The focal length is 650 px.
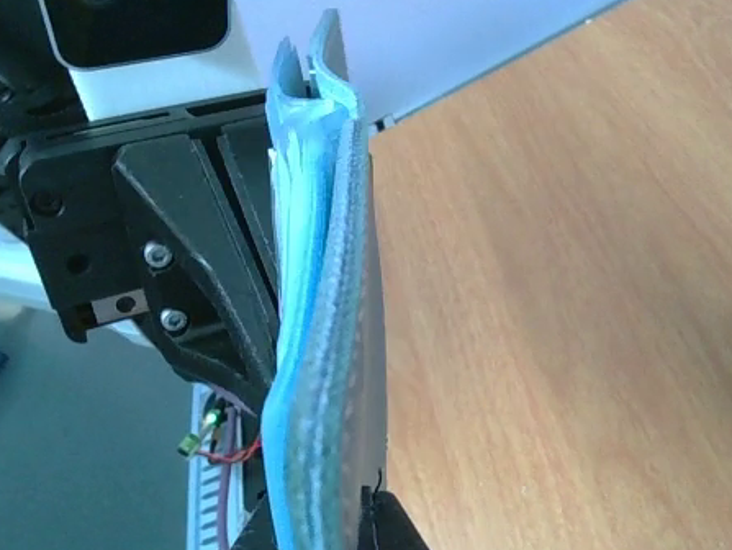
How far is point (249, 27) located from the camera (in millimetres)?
599

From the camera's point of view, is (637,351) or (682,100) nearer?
(637,351)

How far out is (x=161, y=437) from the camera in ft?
1.648

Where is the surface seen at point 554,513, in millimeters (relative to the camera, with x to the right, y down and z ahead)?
(99, 126, 341)

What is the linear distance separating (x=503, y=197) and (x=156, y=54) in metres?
0.368

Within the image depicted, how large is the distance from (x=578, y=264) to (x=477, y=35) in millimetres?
312

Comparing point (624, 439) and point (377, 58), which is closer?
point (624, 439)

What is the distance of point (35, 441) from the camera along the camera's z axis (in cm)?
57.4

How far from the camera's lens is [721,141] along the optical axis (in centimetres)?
43.1

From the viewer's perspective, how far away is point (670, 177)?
1.422 feet

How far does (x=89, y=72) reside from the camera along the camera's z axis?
0.517 feet

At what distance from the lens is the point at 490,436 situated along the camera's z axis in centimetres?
38.3

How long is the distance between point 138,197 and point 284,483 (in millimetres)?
98

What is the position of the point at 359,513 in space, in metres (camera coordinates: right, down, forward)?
(-0.001, 0.029, 0.079)

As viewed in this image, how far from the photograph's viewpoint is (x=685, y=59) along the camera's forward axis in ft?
1.601

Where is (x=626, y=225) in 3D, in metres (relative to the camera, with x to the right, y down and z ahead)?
(0.167, -0.032, 0.427)

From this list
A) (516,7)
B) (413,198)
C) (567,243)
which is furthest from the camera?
(516,7)

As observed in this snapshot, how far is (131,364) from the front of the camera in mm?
574

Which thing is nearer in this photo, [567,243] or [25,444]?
[567,243]

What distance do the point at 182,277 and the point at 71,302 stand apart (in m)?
0.042

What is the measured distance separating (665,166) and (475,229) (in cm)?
13.1

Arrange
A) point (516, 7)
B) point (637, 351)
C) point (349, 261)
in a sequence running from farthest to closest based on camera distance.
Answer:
point (516, 7) → point (637, 351) → point (349, 261)

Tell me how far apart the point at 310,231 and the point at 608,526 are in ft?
0.980
